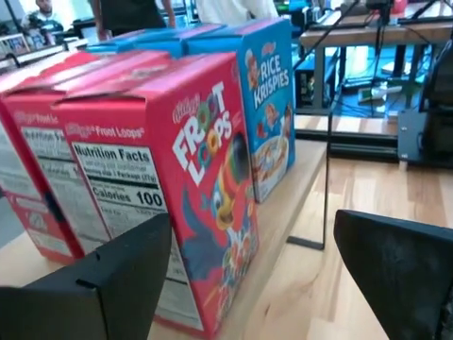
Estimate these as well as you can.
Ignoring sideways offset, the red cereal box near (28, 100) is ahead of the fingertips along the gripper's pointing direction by 3 cm.
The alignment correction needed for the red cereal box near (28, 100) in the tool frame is 9 cm to the left and 4 cm up.
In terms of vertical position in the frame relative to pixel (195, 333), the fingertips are further up.
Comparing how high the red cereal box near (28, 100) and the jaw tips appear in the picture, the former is higher.
